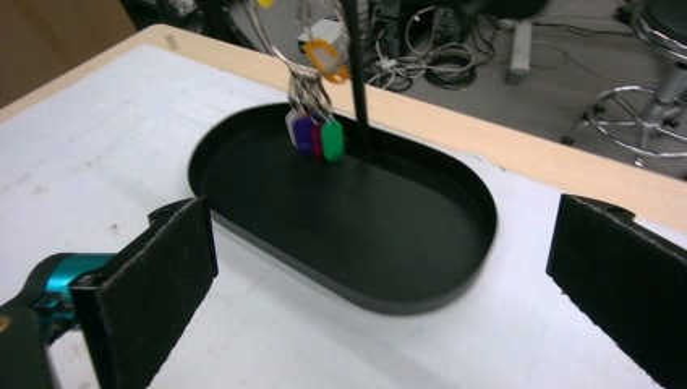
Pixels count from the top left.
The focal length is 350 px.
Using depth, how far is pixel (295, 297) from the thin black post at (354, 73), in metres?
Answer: roughly 0.187 metres
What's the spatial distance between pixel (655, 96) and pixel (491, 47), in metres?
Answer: roughly 0.757 metres
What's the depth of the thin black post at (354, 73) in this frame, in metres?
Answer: roughly 0.288 metres
